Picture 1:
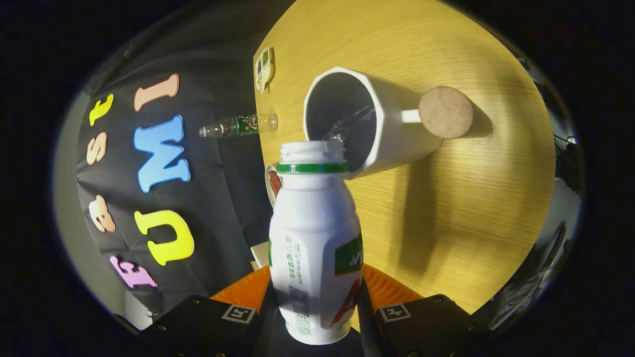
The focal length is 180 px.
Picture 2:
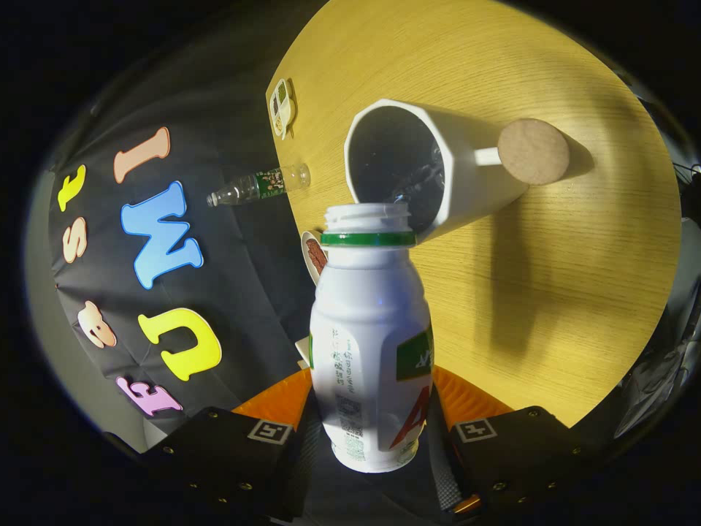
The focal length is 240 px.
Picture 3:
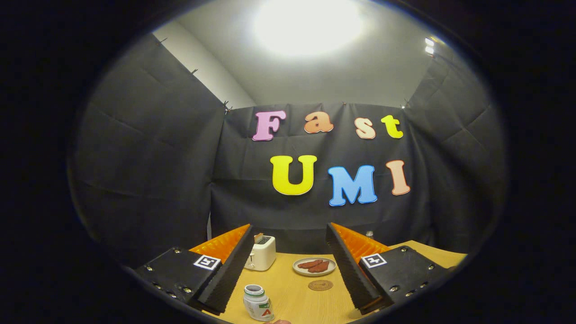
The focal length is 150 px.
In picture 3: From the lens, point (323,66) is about 154.2 centimetres away.
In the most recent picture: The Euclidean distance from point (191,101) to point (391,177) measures 163.8 centimetres.
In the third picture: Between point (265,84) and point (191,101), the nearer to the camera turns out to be point (191,101).
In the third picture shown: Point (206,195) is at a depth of 90.2 centimetres.
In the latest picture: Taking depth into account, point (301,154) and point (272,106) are 64.5 centimetres apart.
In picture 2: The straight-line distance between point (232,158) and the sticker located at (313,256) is 53.0 centimetres.
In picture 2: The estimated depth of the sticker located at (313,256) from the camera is 61.9 centimetres.
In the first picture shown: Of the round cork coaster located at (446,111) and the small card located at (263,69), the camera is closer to the round cork coaster.
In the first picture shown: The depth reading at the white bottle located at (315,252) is 7.7 centimetres.
